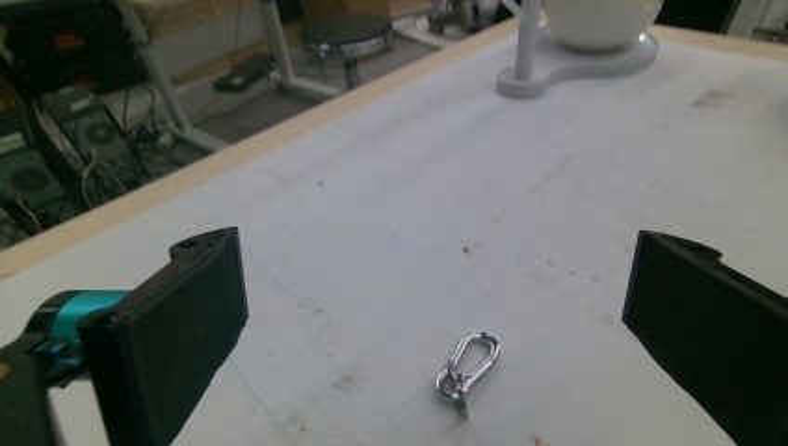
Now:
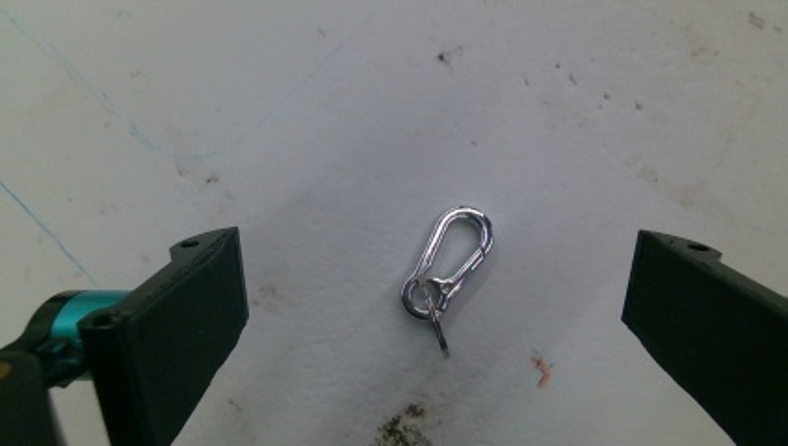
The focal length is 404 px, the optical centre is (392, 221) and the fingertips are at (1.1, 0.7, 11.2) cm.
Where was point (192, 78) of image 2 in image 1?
[315, 256]
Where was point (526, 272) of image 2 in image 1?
[524, 376]
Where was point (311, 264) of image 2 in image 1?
[376, 363]
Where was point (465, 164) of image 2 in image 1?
[480, 307]
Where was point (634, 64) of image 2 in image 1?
[589, 255]
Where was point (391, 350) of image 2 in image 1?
[427, 424]
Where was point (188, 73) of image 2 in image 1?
[313, 253]
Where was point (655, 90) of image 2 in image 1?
[604, 270]
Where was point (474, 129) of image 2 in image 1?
[486, 289]
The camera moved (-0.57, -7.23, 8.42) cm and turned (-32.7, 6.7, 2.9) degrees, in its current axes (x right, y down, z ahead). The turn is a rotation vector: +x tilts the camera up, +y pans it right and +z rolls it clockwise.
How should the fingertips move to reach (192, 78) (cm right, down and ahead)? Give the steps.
Same point in image 1: (315, 256)
Lens distortion: small
With the camera's turn undone = (315, 256) rotated by (32.7, -6.7, -2.9) degrees = (246, 12)
Disparity in y = 12 − 78 = -66 px
Pixels from centre = 12 − 221 = -209 px
Depth = (focal length × move down − pixels from centre × move ahead) ÷ disparity = (404 × (-7.23) − (-209) × 8.42) ÷ (-66) = (-2920.92 − (-1759.78)) ÷ (-66) = -1161.14 ÷ (-66) = 17.6 cm
Right of the camera = (x − centre x) × depth ÷ focal length = (192 − 392) × 17.6 ÷ 404 = -8.7 cm
Down from the camera = (y − centre y) × depth ÷ focal length = (78 − 221) × 17.6 ÷ 404 = -6.2 cm
Offset = (right, down, depth) − fingertips = (-8.7, -6.2, 17.6) − (1.1, 0.7, 11.2) = (-9.8, -6.9, 6.4) cm
Would the fingertips close on that exact spot? no
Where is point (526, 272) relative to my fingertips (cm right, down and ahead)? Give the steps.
Same point in image 1: (524, 376)
Lens distortion: small
With the camera's turn undone = (524, 376) rotated by (32.7, -6.7, -2.9) degrees = (469, 131)
Disparity in y = 131 − 272 = -141 px
Pixels from centre = 131 − 221 = -90 px
Depth = (focal length × move down − pixels from centre × move ahead) ÷ disparity = (404 × (-7.23) − (-90) × 8.42) ÷ (-141) = (-2920.92 − (-757.8)) ÷ (-141) = -2163.12 ÷ (-141) = 15.3 cm
Right of the camera = (x − centre x) × depth ÷ focal length = (526 − 392) × 15.3 ÷ 404 = 5.1 cm
Down from the camera = (y − centre y) × depth ÷ focal length = (272 − 221) × 15.3 ÷ 404 = 1.9 cm
Offset = (right, down, depth) − fingertips = (5.1, 1.9, 15.3) − (1.1, 0.7, 11.2) = (4.0, 1.2, 4.1) cm
Would the fingertips close on that exact spot? no
